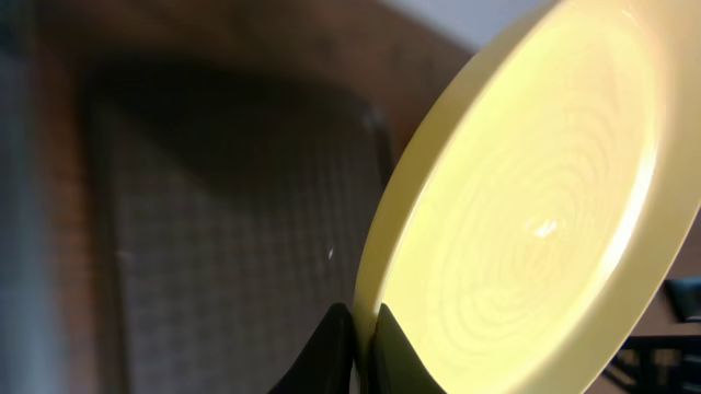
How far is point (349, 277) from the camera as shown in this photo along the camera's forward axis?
376 mm

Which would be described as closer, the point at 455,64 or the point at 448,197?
the point at 448,197

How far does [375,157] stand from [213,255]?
232mm

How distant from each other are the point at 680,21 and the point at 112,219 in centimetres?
30.1

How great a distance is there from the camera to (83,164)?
0.721 feet

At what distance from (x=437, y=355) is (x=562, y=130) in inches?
3.70

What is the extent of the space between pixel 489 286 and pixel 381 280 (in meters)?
0.074

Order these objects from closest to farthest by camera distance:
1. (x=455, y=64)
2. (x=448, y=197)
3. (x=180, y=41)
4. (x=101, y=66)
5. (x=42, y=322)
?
(x=448, y=197) → (x=42, y=322) → (x=101, y=66) → (x=180, y=41) → (x=455, y=64)

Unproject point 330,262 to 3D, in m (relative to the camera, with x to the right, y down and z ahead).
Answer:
(-0.023, 0.065, 0.358)

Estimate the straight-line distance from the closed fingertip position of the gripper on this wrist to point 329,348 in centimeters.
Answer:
2.6

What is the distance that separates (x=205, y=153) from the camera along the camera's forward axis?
28.0cm

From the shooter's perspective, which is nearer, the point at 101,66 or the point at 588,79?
the point at 588,79

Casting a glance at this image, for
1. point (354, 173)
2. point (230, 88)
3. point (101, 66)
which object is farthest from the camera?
point (354, 173)

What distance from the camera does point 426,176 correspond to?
0.256 ft

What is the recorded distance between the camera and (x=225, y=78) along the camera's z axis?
302 mm

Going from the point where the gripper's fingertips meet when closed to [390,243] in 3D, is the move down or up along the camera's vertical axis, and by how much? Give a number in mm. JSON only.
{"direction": "up", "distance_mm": 23}

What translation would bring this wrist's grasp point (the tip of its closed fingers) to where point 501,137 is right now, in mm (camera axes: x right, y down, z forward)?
(49, -54, 21)

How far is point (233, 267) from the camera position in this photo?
283 millimetres

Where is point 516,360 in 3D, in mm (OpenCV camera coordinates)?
(74, 74, 161)

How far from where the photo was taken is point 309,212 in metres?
0.348

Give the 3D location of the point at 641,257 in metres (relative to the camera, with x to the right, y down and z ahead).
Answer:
(0.142, 0.030, 0.174)

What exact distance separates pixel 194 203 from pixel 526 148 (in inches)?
9.13

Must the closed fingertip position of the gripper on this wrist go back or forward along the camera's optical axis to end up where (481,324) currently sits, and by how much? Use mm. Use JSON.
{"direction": "forward", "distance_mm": 44}

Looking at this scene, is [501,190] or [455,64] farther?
[455,64]

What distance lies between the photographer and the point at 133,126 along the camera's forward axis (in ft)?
0.804

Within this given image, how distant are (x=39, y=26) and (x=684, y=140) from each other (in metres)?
0.352

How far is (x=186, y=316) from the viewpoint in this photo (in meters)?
0.252
